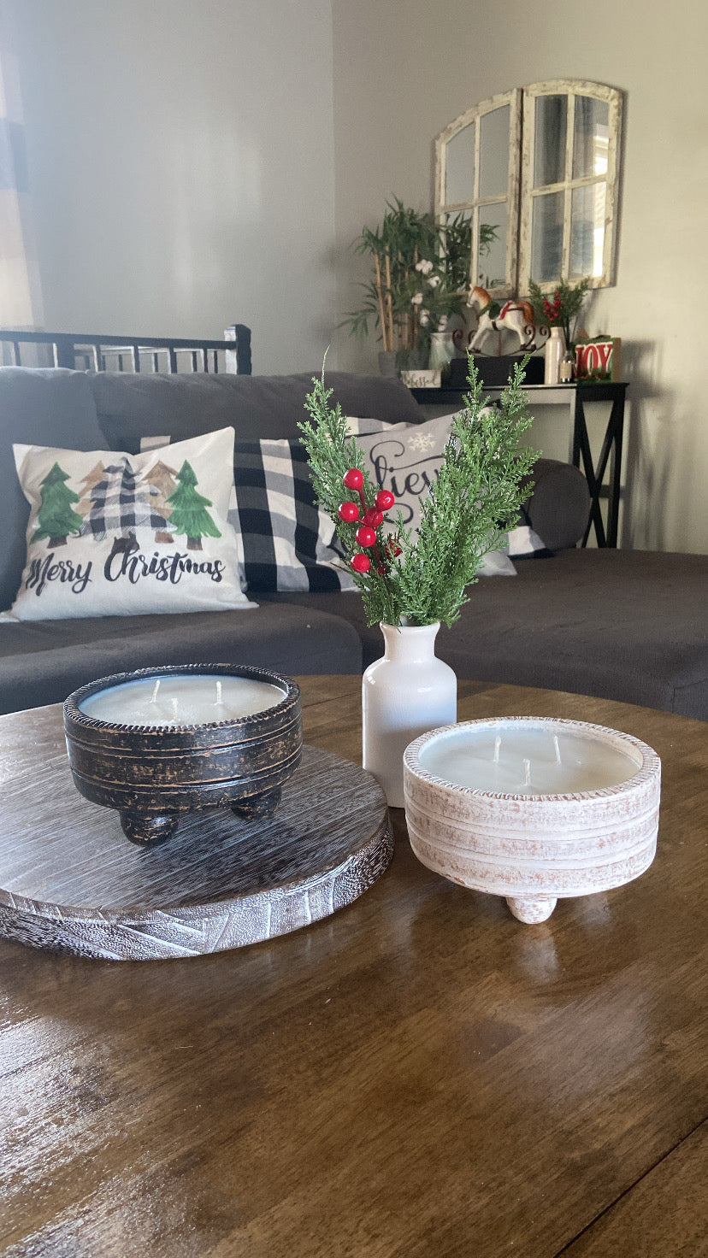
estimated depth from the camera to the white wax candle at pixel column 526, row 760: 1036 mm
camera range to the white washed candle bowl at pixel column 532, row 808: 918 mm
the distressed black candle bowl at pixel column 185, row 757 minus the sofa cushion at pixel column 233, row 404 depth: -1687 mm
